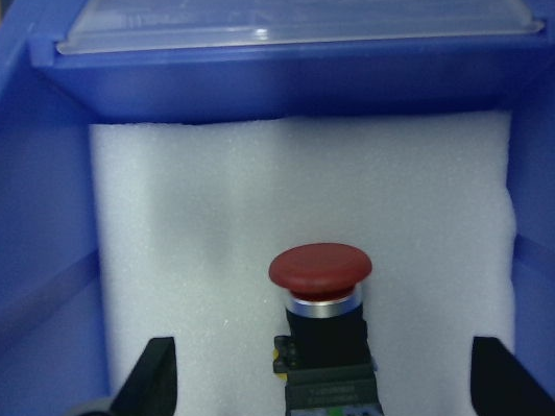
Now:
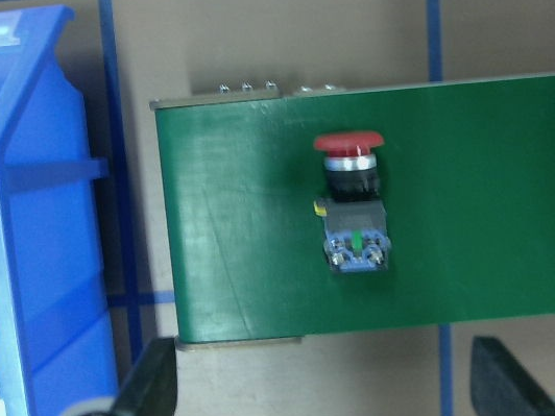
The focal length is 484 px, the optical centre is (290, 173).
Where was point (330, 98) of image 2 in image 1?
out of view
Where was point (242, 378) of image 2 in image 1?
out of view
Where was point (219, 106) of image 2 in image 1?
out of view
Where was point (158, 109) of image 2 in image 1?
out of view
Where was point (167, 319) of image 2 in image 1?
out of view
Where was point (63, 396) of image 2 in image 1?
out of view
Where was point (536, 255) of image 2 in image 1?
out of view
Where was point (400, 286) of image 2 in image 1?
out of view
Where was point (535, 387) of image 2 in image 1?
on the gripper
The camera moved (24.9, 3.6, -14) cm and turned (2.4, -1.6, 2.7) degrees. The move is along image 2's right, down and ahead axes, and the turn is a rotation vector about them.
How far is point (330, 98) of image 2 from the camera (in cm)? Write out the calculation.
In image 1: out of view, so can't triangulate
Depth: about 29.3 cm
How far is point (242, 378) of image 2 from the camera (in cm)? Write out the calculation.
In image 1: out of view, so can't triangulate
Depth: about 37.8 cm
